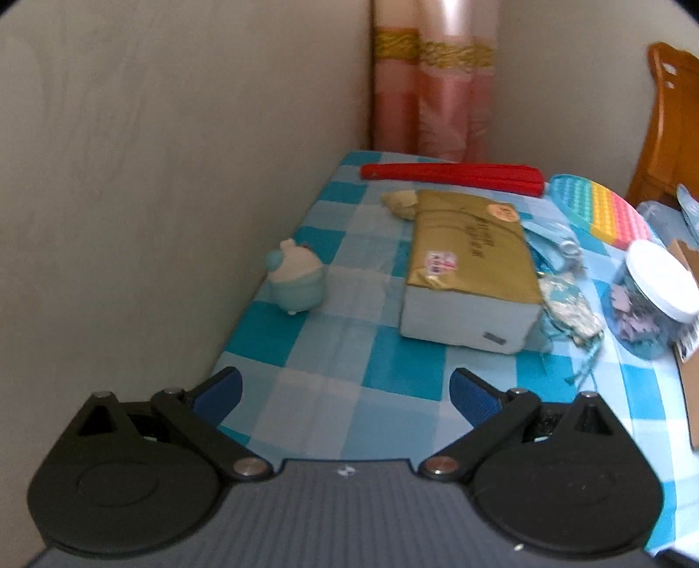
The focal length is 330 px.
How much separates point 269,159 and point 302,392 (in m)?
0.190

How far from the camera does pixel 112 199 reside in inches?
4.56

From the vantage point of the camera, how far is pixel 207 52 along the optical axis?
5.53 inches

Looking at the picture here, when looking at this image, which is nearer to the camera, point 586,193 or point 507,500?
point 507,500

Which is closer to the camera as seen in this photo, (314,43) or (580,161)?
(314,43)

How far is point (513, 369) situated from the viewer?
216 millimetres

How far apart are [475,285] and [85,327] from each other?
21.6 cm

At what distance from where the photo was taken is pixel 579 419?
0.067m

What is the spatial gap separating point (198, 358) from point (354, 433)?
0.384 ft

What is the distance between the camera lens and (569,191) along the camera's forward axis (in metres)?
0.406

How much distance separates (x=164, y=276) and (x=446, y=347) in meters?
0.196

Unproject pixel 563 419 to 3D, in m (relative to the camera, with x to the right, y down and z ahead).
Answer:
(0.057, 0.033, 0.067)

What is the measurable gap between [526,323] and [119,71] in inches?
10.77

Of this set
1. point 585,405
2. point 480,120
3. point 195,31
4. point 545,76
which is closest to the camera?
point 585,405

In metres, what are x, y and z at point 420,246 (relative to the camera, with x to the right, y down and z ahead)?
(0.051, -0.033, 0.221)

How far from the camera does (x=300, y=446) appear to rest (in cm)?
18.4

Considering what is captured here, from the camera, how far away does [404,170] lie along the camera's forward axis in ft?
1.386

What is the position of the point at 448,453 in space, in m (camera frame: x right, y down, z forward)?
(0.022, 0.034, 0.061)

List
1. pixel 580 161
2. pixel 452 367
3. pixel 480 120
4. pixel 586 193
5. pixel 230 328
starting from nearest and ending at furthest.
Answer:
pixel 452 367 → pixel 230 328 → pixel 586 193 → pixel 480 120 → pixel 580 161

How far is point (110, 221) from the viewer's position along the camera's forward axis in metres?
0.117

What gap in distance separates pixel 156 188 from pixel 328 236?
0.207 m

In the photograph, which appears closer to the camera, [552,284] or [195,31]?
[195,31]

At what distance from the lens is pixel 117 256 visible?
4.98 inches
